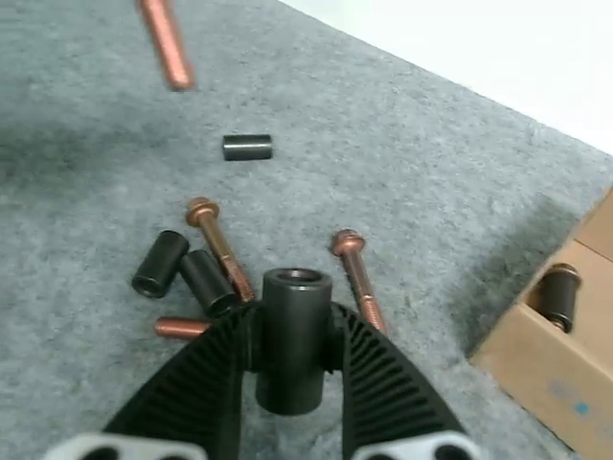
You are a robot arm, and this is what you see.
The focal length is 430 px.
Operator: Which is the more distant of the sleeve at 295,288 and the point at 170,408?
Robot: The sleeve at 295,288 is further away.
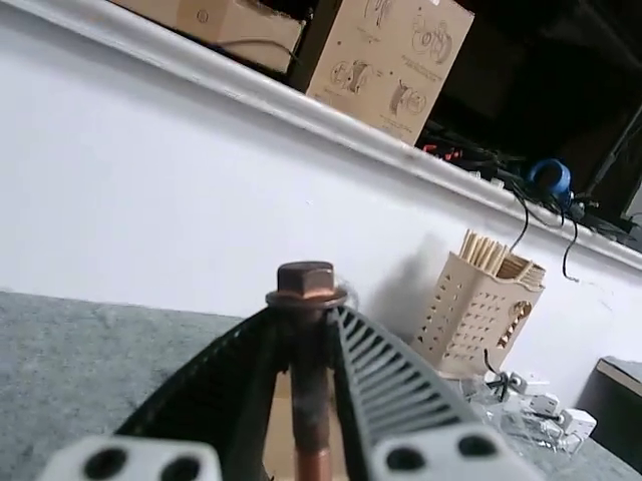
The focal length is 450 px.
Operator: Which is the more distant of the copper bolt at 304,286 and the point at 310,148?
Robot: The point at 310,148 is further away.
